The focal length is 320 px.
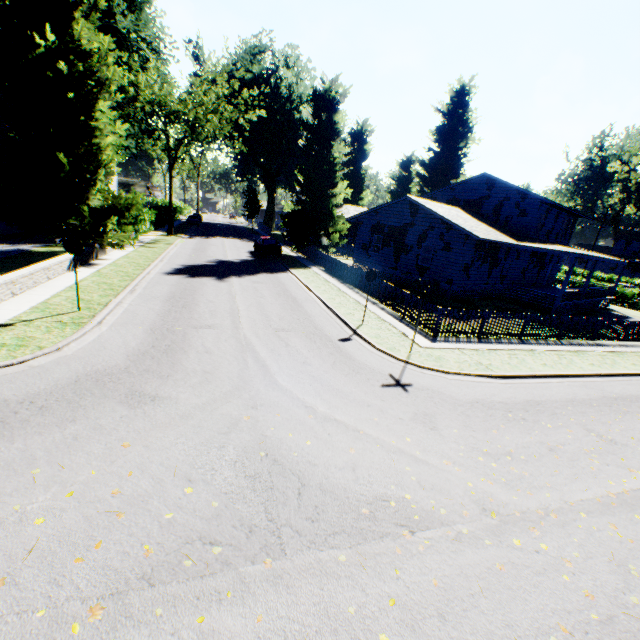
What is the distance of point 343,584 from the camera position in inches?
150

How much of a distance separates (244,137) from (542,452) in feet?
200

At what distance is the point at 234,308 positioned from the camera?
13.5m

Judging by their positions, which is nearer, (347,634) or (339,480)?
(347,634)

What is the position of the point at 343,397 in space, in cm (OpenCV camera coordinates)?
(58, 190, 786)

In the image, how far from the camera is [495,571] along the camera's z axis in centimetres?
424

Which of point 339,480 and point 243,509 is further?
point 339,480

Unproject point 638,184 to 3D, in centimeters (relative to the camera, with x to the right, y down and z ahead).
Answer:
(6519, -2774, 6550)

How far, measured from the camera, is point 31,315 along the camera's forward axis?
31.5ft

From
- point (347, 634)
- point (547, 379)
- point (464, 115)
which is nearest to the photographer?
point (347, 634)

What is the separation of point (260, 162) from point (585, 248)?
72677 millimetres

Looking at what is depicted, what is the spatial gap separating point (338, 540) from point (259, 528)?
1082mm

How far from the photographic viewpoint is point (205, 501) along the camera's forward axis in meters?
4.60

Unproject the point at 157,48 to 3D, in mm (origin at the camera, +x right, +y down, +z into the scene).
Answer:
(-20265, -33858, 39906)

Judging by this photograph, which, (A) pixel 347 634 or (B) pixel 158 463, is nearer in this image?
(A) pixel 347 634

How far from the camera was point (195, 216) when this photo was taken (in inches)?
2092

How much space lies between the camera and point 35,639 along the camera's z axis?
2.98 m

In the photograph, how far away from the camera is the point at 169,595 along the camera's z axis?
346 centimetres

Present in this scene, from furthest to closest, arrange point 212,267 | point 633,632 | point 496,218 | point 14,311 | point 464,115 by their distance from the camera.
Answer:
point 464,115 > point 496,218 > point 212,267 > point 14,311 > point 633,632

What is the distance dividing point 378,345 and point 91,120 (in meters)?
17.9

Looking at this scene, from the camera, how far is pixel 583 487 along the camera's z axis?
19.8 ft

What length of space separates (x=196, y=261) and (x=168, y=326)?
1321 cm

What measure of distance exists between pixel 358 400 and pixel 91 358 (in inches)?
262
